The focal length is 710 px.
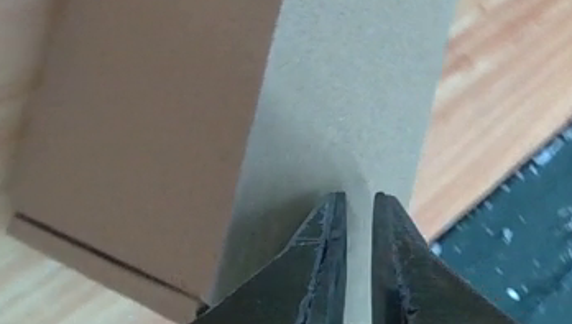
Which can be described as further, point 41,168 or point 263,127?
point 41,168

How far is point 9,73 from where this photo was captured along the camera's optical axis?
0.672 feet

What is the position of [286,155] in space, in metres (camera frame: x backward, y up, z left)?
(-0.141, 0.001, -0.001)

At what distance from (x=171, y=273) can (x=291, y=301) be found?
0.199 feet

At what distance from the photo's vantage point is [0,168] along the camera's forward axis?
0.206 metres

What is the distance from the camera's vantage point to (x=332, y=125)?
5.76 inches

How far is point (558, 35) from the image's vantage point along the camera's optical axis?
0.323 meters

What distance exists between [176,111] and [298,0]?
0.121ft

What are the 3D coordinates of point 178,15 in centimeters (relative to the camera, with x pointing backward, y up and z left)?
(-16.2, 3.3, 2.4)

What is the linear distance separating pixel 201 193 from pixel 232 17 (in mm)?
37

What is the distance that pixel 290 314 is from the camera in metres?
0.086

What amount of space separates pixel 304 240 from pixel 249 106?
3.5 centimetres

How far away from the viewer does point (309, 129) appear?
0.144 meters

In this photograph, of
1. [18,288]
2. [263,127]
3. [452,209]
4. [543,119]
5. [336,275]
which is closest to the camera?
[336,275]

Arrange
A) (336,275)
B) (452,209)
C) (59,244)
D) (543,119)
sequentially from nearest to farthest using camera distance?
1. (336,275)
2. (59,244)
3. (452,209)
4. (543,119)

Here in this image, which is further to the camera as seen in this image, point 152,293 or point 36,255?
point 36,255

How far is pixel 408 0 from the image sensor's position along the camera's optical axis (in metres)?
0.154

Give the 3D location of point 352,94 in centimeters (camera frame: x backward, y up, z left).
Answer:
(-14.8, 1.4, -1.4)

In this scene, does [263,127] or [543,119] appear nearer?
[263,127]

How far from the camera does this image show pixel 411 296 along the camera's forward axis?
3.58 inches

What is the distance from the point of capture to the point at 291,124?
141 mm

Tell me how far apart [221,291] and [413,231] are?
1.55 inches

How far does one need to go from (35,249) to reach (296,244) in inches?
4.90
